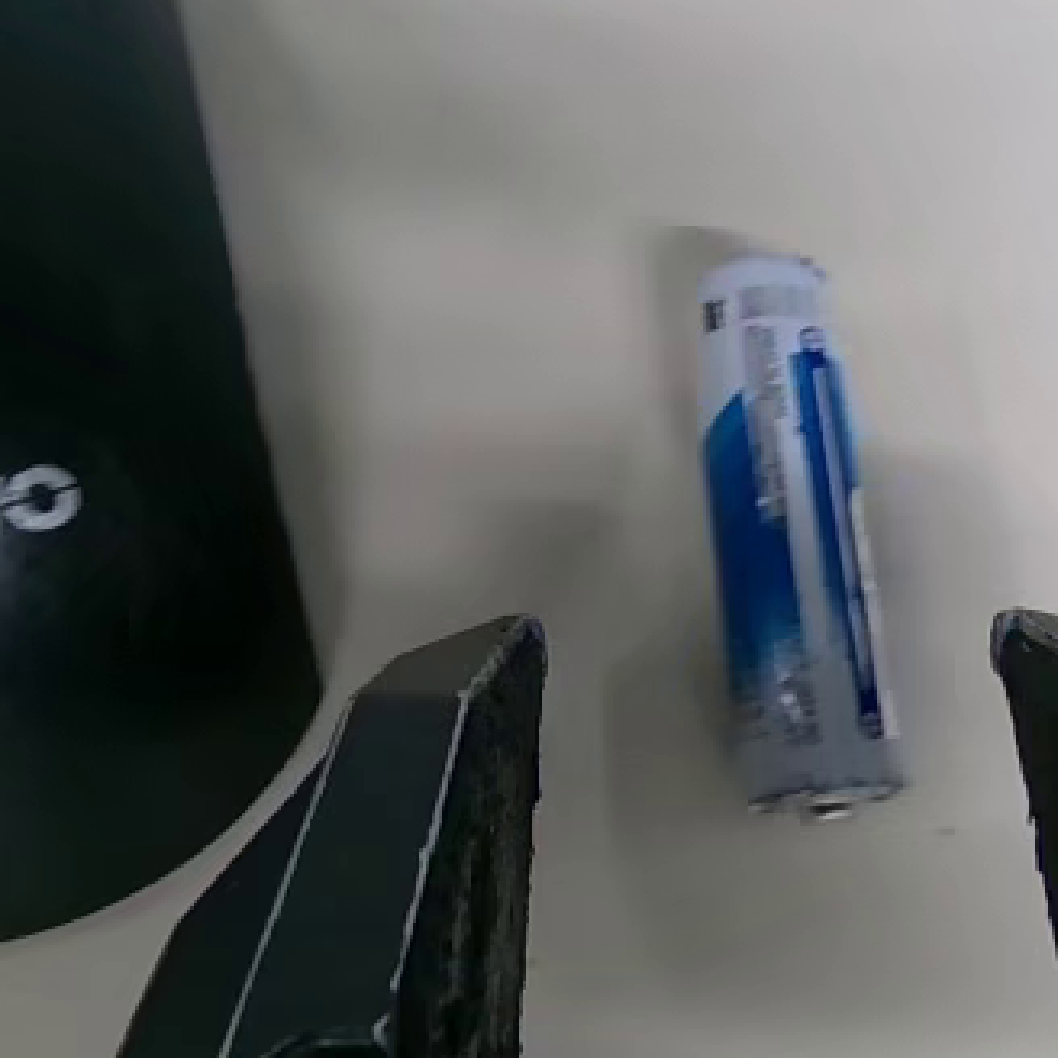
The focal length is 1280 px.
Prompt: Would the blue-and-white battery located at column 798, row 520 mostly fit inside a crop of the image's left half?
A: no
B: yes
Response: A: no

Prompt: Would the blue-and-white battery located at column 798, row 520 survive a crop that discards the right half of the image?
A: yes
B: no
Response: B: no

